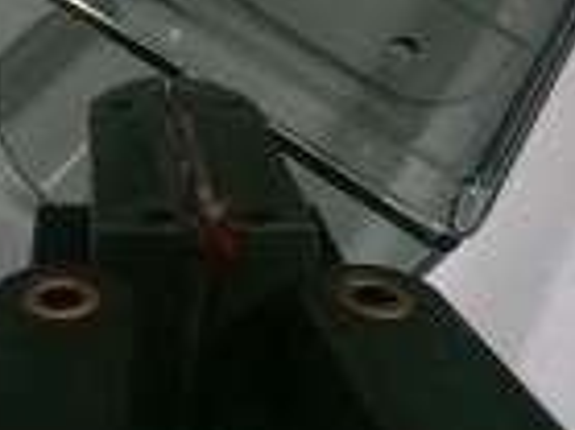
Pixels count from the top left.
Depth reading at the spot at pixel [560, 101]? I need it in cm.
about 19.2 centimeters
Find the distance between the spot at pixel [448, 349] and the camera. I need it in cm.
about 7.0 centimeters
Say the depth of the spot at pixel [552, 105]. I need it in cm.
about 19.1 centimeters
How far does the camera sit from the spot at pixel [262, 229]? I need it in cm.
about 7.4 centimeters
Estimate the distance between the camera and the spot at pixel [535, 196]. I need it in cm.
about 17.7 centimeters
